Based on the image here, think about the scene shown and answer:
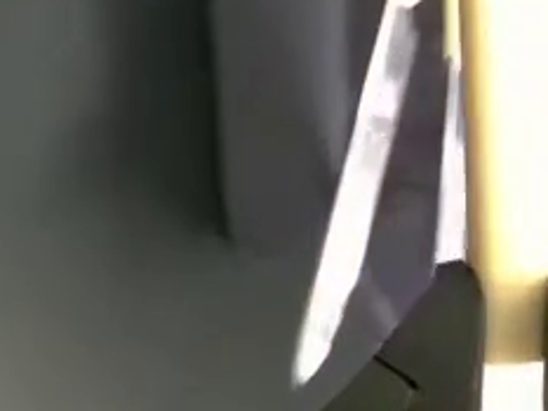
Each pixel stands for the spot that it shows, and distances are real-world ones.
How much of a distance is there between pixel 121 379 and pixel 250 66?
10.3 centimetres

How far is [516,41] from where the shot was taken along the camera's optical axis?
0.09 meters

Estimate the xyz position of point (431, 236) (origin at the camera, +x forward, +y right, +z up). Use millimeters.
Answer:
(214, 45, -9)

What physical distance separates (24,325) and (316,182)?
0.09m

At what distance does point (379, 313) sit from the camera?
210mm

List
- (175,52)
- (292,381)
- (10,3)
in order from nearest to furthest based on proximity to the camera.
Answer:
(10,3) → (175,52) → (292,381)

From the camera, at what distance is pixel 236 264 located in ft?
0.86

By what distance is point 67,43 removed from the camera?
0.664 ft

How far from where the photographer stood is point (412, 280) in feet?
0.70

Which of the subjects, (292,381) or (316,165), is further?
(292,381)

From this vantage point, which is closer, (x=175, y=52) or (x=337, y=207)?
(x=337, y=207)

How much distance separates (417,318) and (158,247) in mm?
162

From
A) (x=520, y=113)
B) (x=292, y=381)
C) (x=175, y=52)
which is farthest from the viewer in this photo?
(x=292, y=381)

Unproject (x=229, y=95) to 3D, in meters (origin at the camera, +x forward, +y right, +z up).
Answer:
(0.222, -0.012, 0.032)

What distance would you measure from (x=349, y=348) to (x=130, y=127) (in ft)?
0.28

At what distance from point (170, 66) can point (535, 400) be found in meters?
0.15

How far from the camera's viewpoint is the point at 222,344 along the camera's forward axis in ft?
0.88

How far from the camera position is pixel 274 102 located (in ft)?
0.67

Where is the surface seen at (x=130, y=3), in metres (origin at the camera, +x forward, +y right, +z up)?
(0.210, -0.037, 0.054)

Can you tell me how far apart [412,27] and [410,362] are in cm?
14.7

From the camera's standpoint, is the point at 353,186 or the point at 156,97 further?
the point at 156,97

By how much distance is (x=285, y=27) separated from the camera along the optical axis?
193 millimetres

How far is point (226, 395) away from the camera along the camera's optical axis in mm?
278
